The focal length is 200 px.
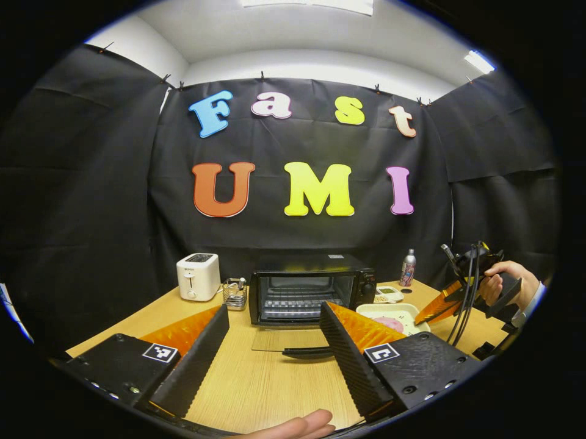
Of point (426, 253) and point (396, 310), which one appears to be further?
point (426, 253)

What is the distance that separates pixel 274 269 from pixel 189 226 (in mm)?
547

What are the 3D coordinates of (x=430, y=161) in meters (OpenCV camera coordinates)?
(0.817, -0.386, 0.895)

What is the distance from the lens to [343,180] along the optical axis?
0.913 meters

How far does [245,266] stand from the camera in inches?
32.70

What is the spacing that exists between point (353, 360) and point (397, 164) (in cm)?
106.9

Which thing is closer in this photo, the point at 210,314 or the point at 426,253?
the point at 210,314

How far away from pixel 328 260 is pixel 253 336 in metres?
0.335

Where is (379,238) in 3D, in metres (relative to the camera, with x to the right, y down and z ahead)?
(0.425, 0.101, 0.887)

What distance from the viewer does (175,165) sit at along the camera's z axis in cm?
77.1

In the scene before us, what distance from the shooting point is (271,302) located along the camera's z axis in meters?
0.531

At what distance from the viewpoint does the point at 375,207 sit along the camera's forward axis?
0.895 m

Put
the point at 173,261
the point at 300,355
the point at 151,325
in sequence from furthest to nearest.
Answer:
the point at 173,261 → the point at 151,325 → the point at 300,355

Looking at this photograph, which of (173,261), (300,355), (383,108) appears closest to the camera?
(300,355)

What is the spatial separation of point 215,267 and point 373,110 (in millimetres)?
1261

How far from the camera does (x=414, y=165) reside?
0.886 metres

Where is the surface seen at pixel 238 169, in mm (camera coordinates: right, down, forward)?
(-247, -263, 851)

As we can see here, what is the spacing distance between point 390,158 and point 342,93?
544mm

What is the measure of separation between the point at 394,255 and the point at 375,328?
93.6 cm

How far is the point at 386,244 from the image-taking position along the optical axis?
0.891 meters

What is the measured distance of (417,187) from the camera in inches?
35.79

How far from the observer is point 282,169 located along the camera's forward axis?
885mm

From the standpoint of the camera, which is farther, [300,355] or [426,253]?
[426,253]
